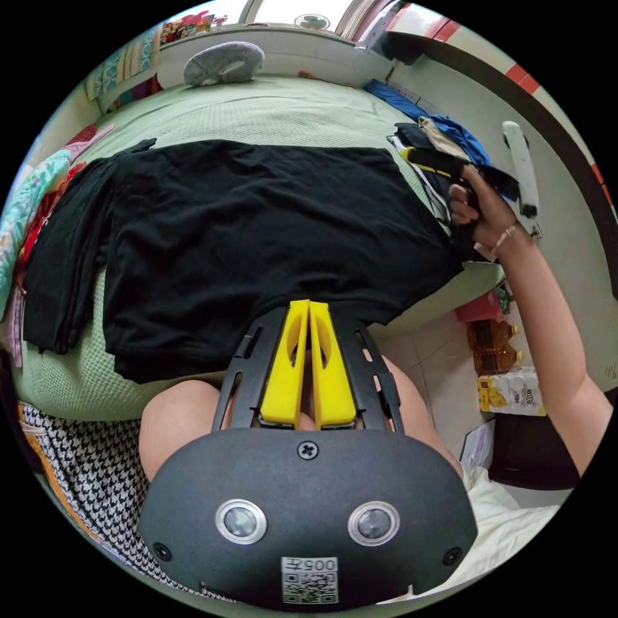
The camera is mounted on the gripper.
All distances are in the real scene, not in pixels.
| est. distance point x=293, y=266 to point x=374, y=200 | 19.3 cm |
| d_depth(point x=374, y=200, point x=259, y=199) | 4.8 cm |
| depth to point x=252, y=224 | 20.4 cm |
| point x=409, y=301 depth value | 24.8 cm |
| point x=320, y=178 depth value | 25.1 cm |
